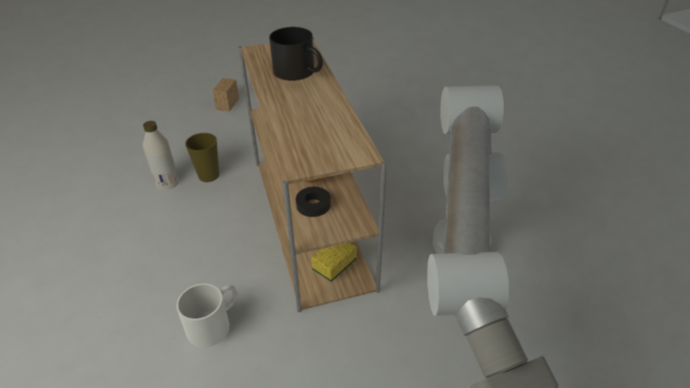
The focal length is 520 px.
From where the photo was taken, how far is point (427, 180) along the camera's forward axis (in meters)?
1.35

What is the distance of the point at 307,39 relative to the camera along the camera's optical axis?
1.08m

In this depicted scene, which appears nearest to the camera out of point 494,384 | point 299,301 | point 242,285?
point 494,384

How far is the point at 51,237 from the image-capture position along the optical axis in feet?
3.96

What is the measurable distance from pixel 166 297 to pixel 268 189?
1.215ft

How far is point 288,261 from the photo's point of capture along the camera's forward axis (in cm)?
113.7

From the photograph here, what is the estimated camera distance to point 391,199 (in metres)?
1.29

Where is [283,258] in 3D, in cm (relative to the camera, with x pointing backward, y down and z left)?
(-115.3, 14.1, 13.5)

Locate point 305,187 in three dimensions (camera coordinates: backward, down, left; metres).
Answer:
(-1.068, -0.013, 0.081)

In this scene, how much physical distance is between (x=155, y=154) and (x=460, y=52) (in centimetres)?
114.5

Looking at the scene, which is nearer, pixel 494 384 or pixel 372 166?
pixel 494 384

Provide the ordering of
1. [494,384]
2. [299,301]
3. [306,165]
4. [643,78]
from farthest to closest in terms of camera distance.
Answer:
[643,78] > [299,301] > [306,165] > [494,384]

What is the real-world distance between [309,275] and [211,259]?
0.22m

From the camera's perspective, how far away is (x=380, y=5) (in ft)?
7.24

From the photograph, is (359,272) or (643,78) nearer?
(359,272)

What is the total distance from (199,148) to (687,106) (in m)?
1.45

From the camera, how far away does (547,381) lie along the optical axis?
2.447 feet

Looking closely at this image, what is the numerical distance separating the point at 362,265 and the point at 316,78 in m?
0.41

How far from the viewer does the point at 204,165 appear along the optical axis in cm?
130.8

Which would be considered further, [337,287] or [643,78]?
[643,78]

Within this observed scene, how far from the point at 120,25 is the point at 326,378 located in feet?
5.71

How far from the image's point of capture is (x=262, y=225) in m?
1.23

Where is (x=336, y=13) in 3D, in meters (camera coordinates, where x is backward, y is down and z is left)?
(-2.151, -0.740, 0.033)
